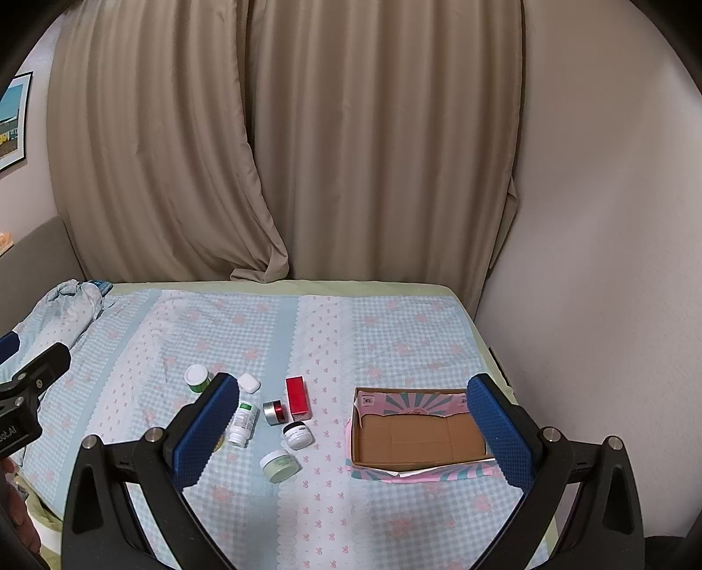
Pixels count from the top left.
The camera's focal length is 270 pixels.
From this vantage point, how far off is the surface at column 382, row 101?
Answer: ~63.5 centimeters
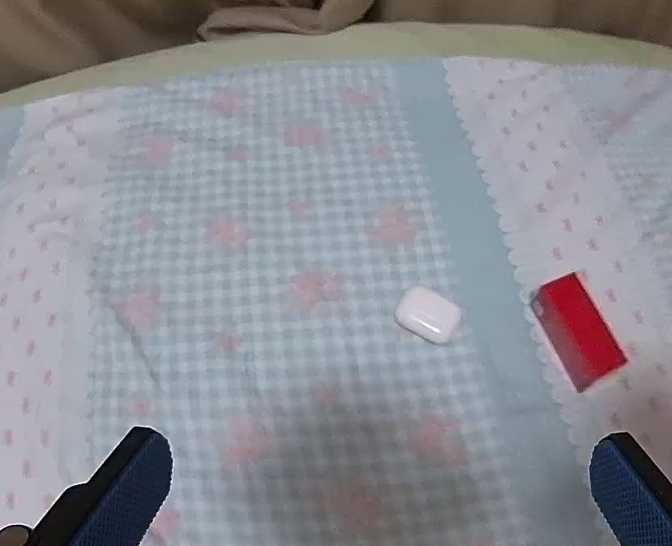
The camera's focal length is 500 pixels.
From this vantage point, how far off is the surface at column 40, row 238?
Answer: ~51.3 centimeters
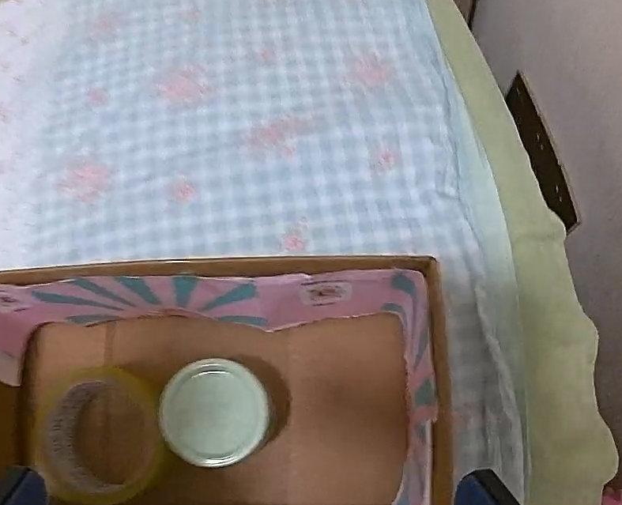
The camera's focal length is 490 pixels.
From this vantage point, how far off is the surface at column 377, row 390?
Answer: ~32.8 centimeters
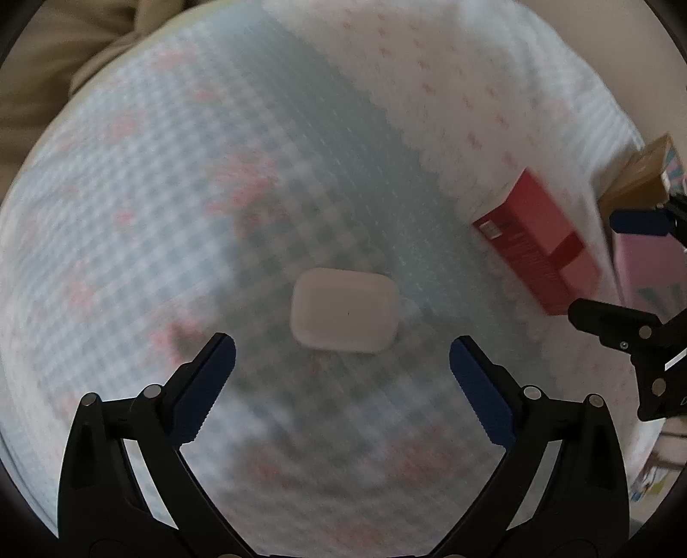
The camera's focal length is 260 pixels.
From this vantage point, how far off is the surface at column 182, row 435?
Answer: ~5.6 centimeters
